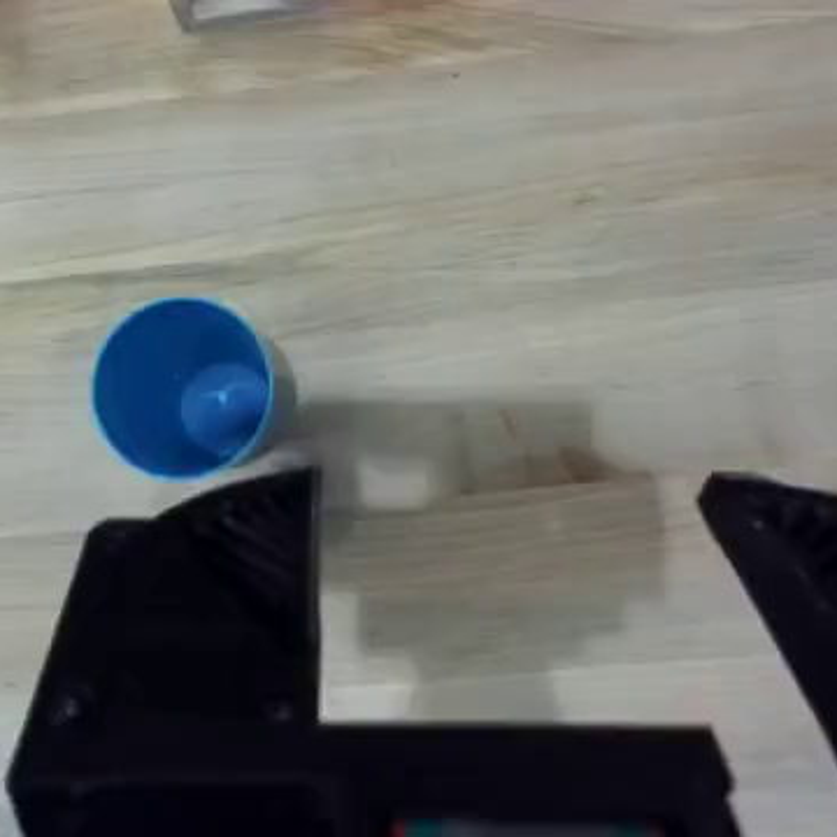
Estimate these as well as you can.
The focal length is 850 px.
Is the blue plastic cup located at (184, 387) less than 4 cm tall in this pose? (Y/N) N
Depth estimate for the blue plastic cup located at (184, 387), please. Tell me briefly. Close to 44.7 cm.
